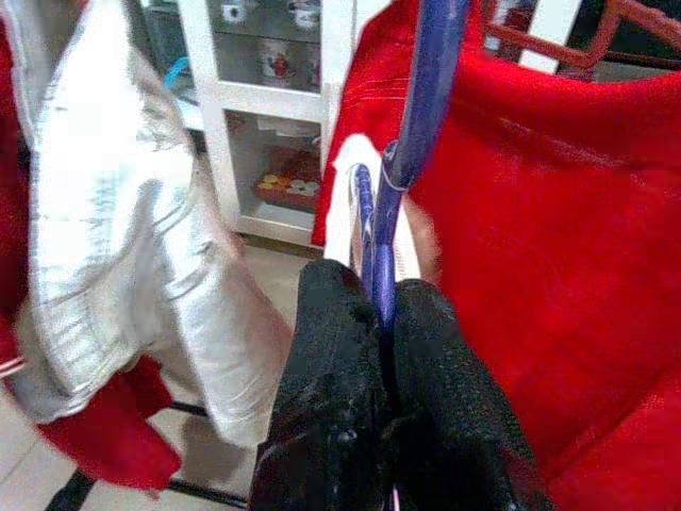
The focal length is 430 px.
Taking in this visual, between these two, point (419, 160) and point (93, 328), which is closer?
point (419, 160)

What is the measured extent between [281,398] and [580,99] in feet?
0.687

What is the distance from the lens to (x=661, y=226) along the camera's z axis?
0.203 meters

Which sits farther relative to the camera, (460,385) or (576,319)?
(576,319)

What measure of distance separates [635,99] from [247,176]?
39.23 inches

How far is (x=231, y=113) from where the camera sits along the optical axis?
985mm

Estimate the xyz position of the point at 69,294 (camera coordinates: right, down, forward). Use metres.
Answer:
(-0.152, 0.027, 0.246)

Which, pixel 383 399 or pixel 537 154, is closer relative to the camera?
pixel 383 399

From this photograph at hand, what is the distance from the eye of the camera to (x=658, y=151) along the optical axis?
191 mm

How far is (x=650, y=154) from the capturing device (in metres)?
0.194

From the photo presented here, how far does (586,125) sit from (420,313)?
0.608 feet

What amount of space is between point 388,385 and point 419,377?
1.1cm

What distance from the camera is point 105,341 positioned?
29.2cm

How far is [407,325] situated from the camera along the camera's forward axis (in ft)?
0.250

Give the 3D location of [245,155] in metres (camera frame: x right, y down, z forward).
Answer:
(-0.225, -0.230, 1.075)

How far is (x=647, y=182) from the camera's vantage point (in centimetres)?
20.1

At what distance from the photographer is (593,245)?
233 millimetres
